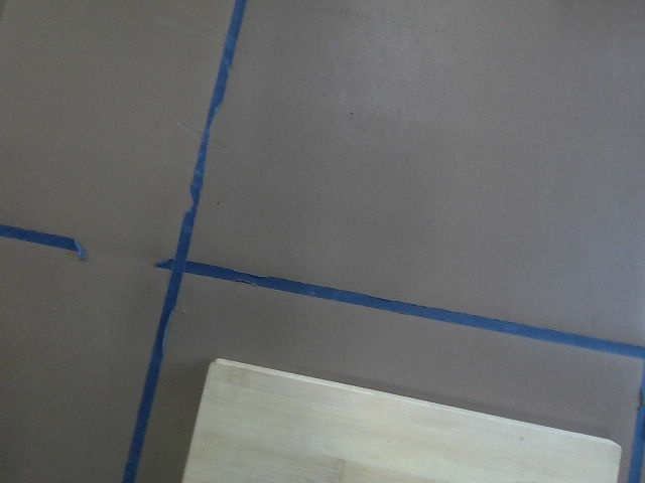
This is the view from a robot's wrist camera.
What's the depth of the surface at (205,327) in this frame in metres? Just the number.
0.388
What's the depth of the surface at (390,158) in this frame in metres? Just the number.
0.404
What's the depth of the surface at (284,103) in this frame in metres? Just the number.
0.407
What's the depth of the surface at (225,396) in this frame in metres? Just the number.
0.370
